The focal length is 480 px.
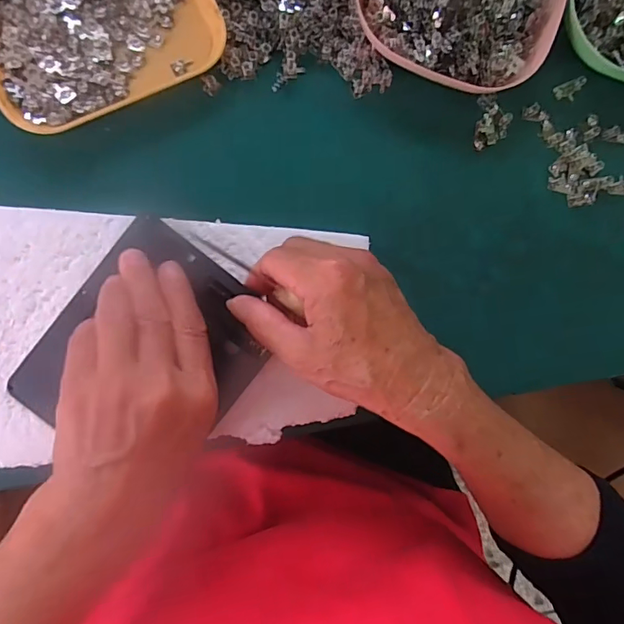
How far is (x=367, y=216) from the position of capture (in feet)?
1.094

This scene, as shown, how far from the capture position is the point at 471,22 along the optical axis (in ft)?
0.965

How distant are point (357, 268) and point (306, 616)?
0.570ft

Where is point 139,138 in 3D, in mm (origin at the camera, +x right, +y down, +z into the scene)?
(-112, -114, 311)

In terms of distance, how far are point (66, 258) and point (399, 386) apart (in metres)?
0.211

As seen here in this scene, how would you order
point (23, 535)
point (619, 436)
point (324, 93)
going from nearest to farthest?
point (23, 535) → point (324, 93) → point (619, 436)

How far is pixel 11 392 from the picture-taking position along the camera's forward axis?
293 millimetres

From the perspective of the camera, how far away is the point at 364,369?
0.238 m

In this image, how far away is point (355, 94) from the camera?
32.3 centimetres

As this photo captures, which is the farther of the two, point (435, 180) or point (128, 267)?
point (435, 180)

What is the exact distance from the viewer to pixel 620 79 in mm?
319

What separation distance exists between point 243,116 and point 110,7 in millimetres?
107

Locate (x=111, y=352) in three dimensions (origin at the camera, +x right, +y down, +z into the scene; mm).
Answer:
(-97, 19, 238)

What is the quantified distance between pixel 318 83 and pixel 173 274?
164mm

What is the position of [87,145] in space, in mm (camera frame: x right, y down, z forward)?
(-143, -107, 306)

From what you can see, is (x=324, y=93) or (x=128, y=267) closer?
(x=128, y=267)

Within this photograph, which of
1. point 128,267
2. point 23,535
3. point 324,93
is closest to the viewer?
point 23,535

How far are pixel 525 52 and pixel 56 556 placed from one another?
0.390 metres

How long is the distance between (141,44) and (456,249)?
25.0 cm

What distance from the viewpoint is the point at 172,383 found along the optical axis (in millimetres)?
238

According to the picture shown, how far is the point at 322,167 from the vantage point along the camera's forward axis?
330 mm

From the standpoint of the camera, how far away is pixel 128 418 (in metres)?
0.230
